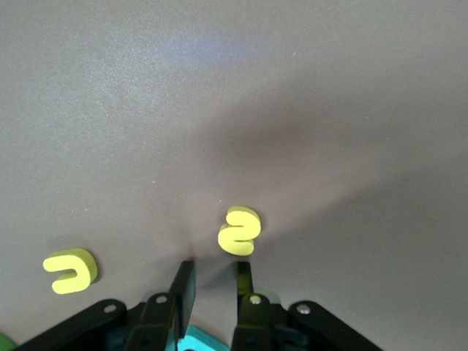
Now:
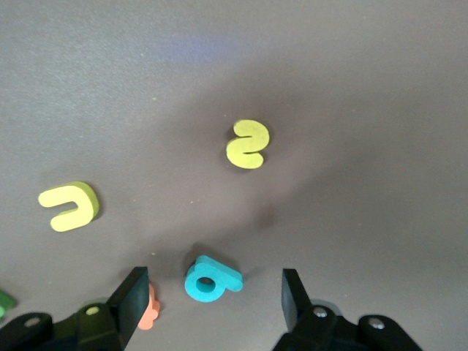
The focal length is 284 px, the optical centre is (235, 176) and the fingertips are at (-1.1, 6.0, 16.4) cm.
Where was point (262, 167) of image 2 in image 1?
[252, 253]
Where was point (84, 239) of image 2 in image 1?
[82, 300]
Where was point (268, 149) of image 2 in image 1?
[259, 237]
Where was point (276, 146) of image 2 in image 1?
[268, 233]
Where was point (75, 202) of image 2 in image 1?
[75, 269]
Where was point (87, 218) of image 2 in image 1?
[84, 284]
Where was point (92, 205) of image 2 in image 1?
[90, 273]
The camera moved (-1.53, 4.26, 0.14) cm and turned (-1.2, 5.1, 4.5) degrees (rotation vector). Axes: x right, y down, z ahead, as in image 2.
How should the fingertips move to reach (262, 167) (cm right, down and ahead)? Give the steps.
In image 1: (252, 253)
Lens distortion: small
Without the rotation = (252, 253) rotated by (1.2, -5.1, -4.5) degrees = (232, 246)
Disparity in y = 246 - 167 = 79 px
Pixels from centre = 246 - 176 = 70 px
Depth = (focal length × move down - pixels from centre × move ahead) / disparity = (284 × 4.26 - 70 × 0.14) / 79 = (1209.84 - 9.8) / 79 = 1200.04 / 79 = 15.2 cm
Right of the camera = (x - centre x) × depth / focal length = (262 - 235) × 15.2 / 284 = 1.4 cm
Down from the camera = (y - centre y) × depth / focal length = (167 - 176) × 15.2 / 284 = -0.5 cm
From the fingertips = (right, down, depth) - fingertips = (1.4, -0.5, 15.2) - (-1.1, 6.0, 16.4) = (2.5, -6.5, -1.2) cm
Between the fingers? no
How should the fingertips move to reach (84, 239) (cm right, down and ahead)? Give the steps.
In image 1: (82, 300)
Lens distortion: small
Without the rotation = (82, 300) rotated by (1.2, -5.1, -4.5) degrees = (60, 312)
Disparity in y = 312 - 239 = 73 px
Pixels from centre = 312 - 176 = 136 px
Depth = (focal length × move down - pixels from centre × move ahead) / disparity = (284 × 4.26 - 136 × 0.14) / 73 = (1209.84 - 19.04) / 73 = 1190.8 / 73 = 16.3 cm
Right of the camera = (x - centre x) × depth / focal length = (84 - 235) × 16.3 / 284 = -8.7 cm
Down from the camera = (y - centre y) × depth / focal length = (239 - 176) × 16.3 / 284 = 3.6 cm
From the fingertips = (right, down, depth) - fingertips = (-8.7, 3.6, 16.3) - (-1.1, 6.0, 16.4) = (-7.6, -2.4, -0.1) cm
Between the fingers? no
